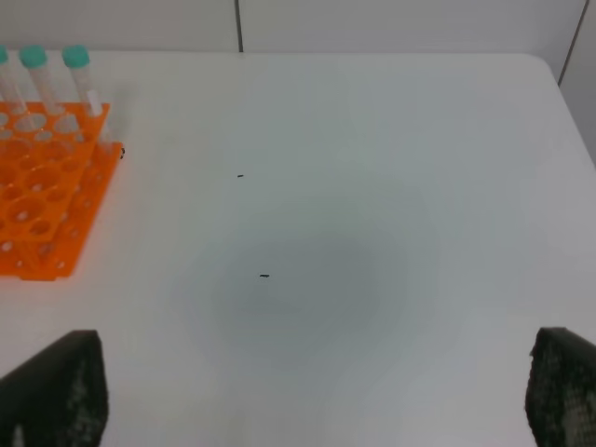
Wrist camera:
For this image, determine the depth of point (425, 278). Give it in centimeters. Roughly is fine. 46 centimeters
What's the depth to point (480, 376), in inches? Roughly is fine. 16 inches
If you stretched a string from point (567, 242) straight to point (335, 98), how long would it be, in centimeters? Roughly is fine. 27 centimeters
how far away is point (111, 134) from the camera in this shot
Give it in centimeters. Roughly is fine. 57 centimeters
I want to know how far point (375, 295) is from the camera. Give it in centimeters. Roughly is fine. 45 centimeters
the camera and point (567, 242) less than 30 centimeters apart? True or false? False
